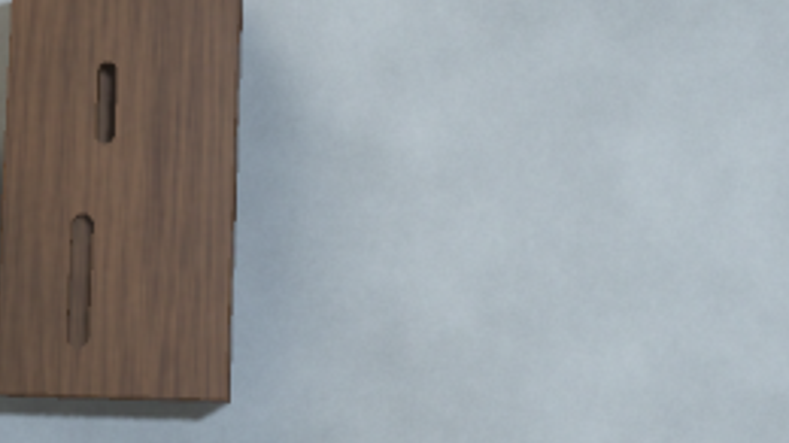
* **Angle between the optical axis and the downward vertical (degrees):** 7
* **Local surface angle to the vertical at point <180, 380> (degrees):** 89
